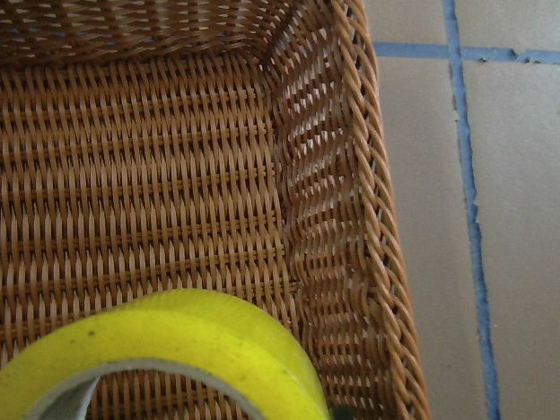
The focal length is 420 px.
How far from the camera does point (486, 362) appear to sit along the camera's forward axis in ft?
0.852

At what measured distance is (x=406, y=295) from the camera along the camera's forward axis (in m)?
0.185

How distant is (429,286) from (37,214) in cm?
22.7

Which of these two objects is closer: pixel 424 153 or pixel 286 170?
pixel 286 170

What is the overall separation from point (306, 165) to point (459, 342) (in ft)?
0.487

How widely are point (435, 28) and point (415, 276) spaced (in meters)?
0.167

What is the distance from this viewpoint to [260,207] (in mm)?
234

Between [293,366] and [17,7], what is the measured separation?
20.1cm

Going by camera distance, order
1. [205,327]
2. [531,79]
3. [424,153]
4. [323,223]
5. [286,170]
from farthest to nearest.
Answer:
[531,79], [424,153], [286,170], [323,223], [205,327]

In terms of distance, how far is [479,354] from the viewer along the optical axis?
0.260 m

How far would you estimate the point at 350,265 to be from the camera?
7.86 inches

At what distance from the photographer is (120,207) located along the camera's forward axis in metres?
0.223

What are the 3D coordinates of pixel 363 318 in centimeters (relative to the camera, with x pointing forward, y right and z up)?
(19.5, 3.9, -5.0)

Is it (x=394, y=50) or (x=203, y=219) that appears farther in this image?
(x=394, y=50)

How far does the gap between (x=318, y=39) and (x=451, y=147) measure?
12.3 cm

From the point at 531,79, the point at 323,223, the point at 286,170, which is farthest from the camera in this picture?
the point at 531,79

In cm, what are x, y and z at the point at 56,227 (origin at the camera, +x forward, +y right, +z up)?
(21.4, -11.4, -0.9)

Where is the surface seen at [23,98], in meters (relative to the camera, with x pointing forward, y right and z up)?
(0.219, -0.135, 0.059)

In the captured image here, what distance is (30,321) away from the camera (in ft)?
0.676

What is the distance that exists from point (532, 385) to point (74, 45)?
334mm

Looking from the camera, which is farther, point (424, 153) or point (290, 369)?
point (424, 153)

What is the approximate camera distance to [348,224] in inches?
7.82

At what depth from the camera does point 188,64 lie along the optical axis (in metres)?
0.236
